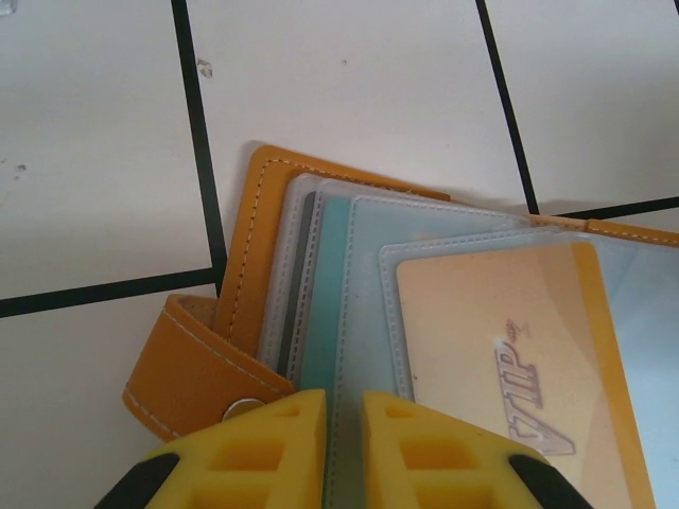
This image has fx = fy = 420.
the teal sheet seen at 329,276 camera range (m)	0.10
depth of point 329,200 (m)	0.10
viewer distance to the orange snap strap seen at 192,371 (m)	0.08
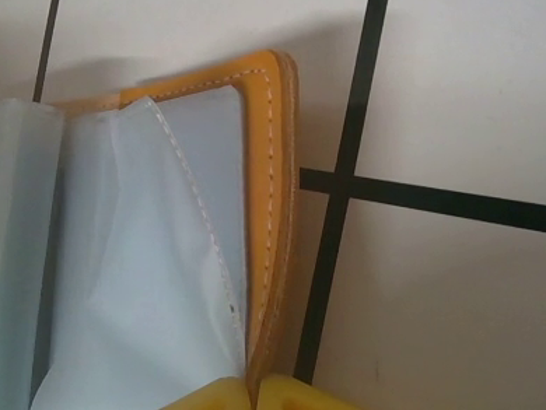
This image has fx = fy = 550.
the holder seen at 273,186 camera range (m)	0.10
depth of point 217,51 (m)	0.12
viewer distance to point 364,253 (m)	0.10
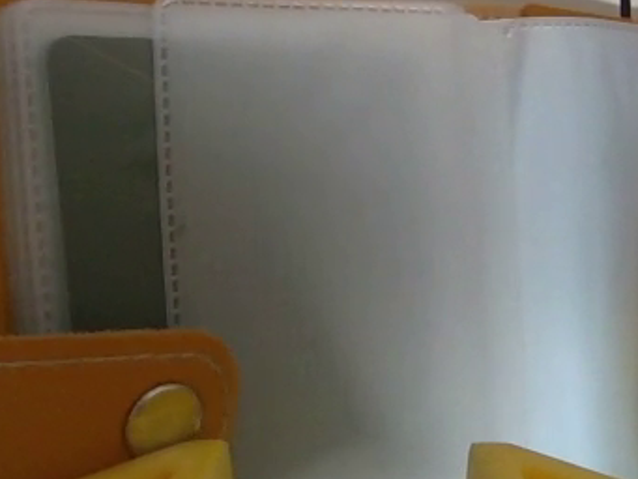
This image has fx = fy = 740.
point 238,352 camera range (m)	0.10
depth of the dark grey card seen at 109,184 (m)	0.09
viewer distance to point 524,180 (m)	0.12
